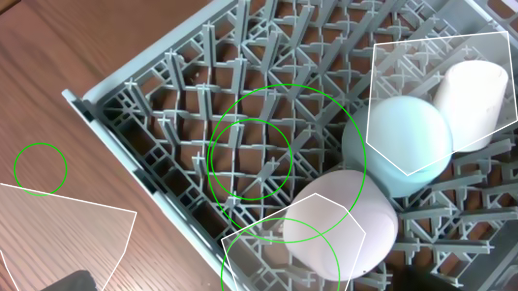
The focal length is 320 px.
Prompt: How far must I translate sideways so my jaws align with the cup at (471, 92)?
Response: Right 25.0 cm

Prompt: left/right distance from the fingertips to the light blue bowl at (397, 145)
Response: Right 16.4 cm

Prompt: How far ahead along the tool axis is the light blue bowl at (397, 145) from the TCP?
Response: 23.9 cm

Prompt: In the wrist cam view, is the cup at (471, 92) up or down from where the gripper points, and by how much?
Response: Up 0.4 cm

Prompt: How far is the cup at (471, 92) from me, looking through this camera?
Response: 33.9 cm

